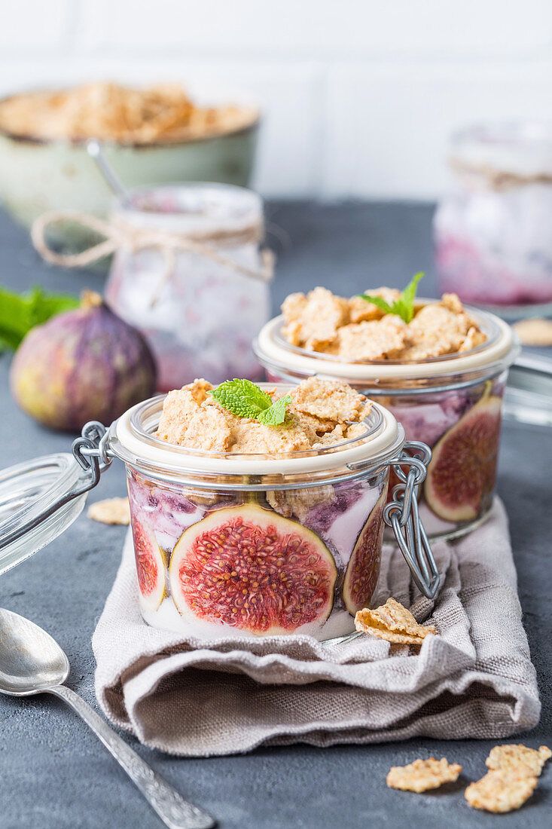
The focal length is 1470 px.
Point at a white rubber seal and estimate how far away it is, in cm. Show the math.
Position in the image: (257, 463)
Opposite edges: (114, 453), (400, 450)
Apparent size = √((400 − 114)² + (453 − 450)²) = 286 px
Actual size ≈ 8.6 cm
Depth = focal length × actual size ÷ apparent size = 1470 × 8.6 ÷ 286 = 44.2 cm
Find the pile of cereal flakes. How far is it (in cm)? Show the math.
Position in the image: (248, 435)
Opposite edges: (159, 425), (368, 414)
Apparent size = √((368 − 159)² + (425 − 414)²) = 209 px
Actual size ≈ 6.6 cm
Depth = focal length × actual size ÷ apparent size = 1470 × 6.6 ÷ 209 = 46.4 cm
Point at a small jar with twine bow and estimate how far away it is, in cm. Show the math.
Position in the image: (183, 275)
Opposite edges: (115, 202), (261, 373)
Apparent size = √((261 − 115)² + (373 − 202)²) = 225 px
Actual size ≈ 10.4 cm
Depth = focal length × actual size ÷ apparent size = 1470 × 10.4 ÷ 225 = 67.9 cm
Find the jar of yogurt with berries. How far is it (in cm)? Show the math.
Position in the image: (410, 381)
Opposite edges: (291, 295), (497, 456)
Apparent size = √((497 − 291)² + (456 − 295)²) = 261 px
Actual size ≈ 9.4 cm
Depth = focal length × actual size ÷ apparent size = 1470 × 9.4 ÷ 261 = 52.9 cm
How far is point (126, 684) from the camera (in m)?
0.43
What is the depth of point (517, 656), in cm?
44.5
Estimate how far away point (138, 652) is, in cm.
43.8
